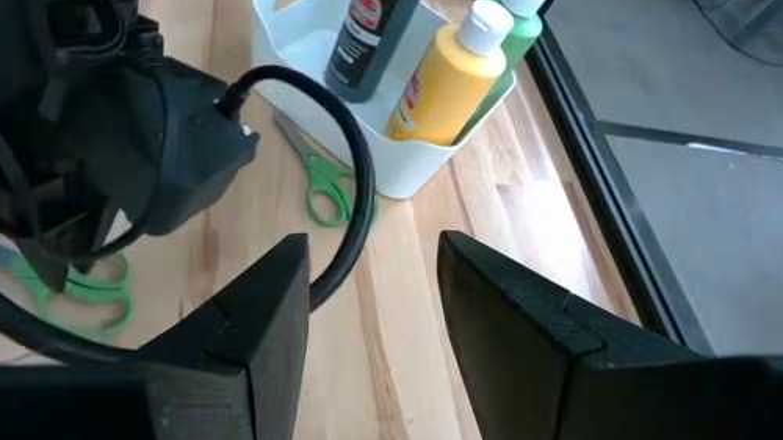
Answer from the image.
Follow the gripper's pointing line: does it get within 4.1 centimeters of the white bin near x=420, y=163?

nope

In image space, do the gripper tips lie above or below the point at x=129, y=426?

above

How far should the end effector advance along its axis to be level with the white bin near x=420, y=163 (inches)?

about 10.1 inches

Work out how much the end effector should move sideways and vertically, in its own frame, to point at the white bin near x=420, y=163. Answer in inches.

2.0 inches right, 2.6 inches down

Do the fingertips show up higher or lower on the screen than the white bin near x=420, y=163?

lower

